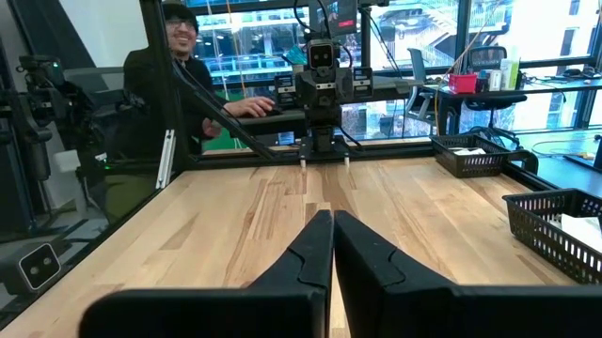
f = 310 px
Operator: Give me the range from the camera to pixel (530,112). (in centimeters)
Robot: I'd say 342.5 cm.
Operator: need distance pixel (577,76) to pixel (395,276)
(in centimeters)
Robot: It comes to 375.7 cm.
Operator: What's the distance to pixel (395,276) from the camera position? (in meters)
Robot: Close to 0.061 m.
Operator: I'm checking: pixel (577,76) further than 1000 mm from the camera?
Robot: yes
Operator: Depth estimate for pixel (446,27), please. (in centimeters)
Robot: About 318.4 cm from the camera.
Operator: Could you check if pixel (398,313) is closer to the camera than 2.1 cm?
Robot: no
